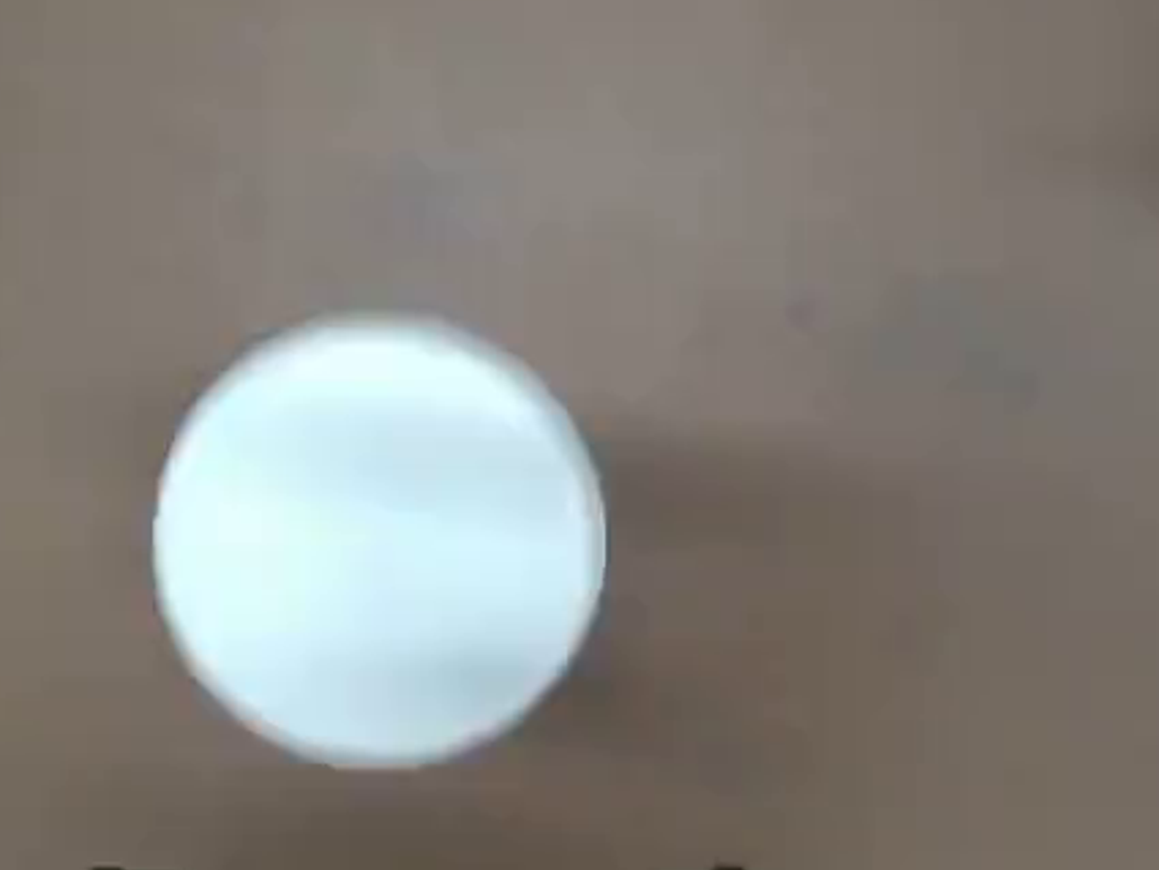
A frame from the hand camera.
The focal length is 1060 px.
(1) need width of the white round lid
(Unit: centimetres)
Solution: ~17.6 cm
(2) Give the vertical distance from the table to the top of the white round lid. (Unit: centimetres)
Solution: ~2.5 cm
